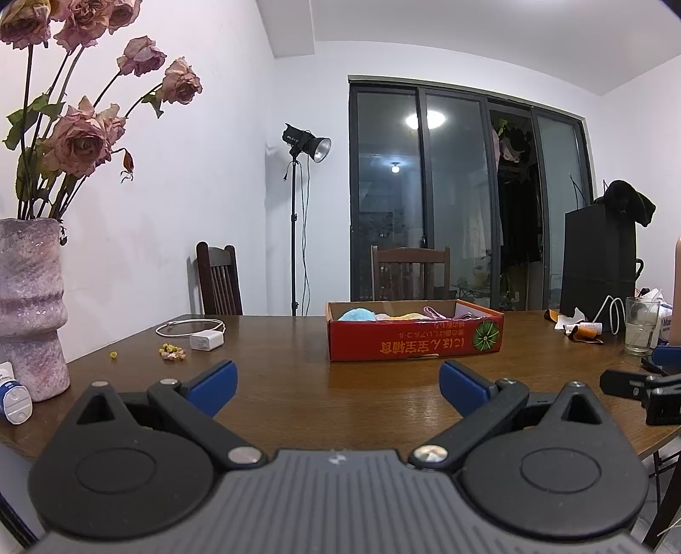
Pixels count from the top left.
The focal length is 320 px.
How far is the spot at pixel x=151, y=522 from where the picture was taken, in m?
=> 0.035
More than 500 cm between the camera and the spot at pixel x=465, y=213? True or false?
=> false
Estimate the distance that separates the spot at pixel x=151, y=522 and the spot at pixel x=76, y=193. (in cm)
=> 64.9
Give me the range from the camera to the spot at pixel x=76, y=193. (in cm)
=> 43.3
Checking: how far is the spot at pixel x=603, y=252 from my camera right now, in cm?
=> 58.4
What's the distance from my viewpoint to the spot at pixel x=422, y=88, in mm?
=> 2150
